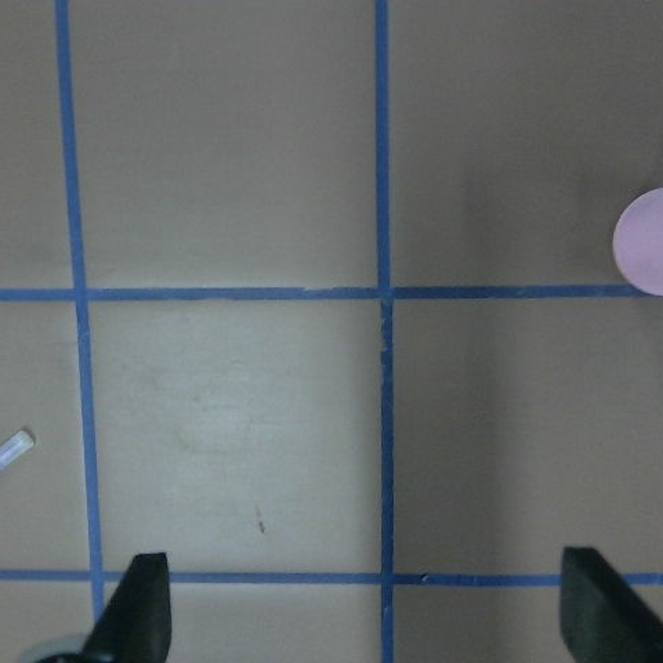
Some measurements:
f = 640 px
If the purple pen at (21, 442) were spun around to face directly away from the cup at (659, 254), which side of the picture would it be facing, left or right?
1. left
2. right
1

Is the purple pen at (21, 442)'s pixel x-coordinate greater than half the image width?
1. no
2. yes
1

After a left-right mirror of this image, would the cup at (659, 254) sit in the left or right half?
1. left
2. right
1

